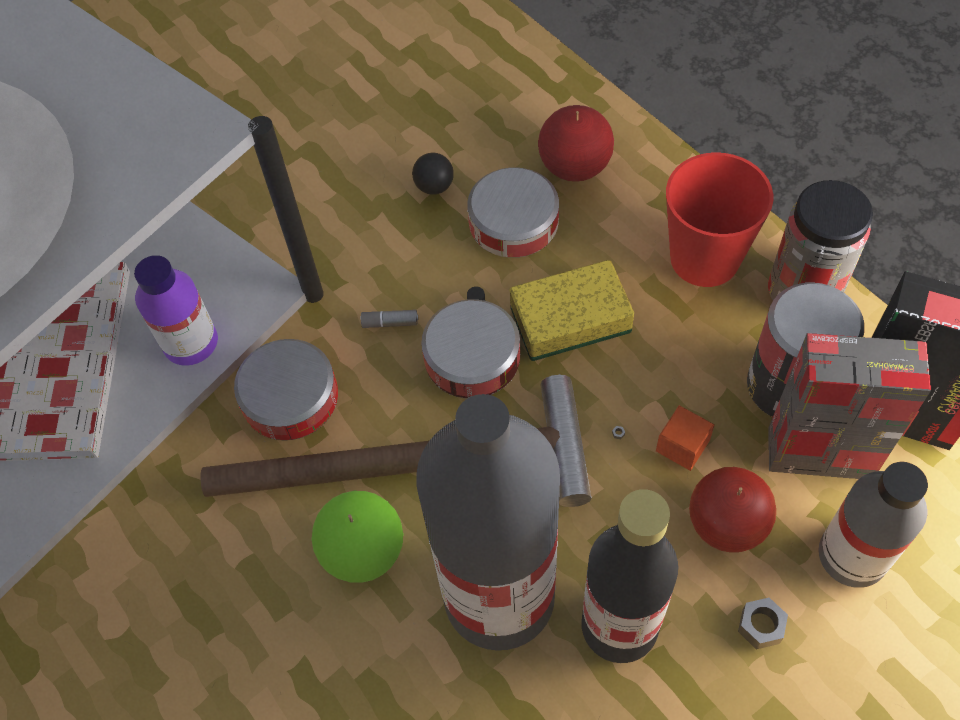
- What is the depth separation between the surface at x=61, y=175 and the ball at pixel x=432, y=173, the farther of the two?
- roughly 0.261m
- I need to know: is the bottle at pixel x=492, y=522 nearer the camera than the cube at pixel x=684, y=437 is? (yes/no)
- yes
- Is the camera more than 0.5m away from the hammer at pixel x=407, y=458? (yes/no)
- yes
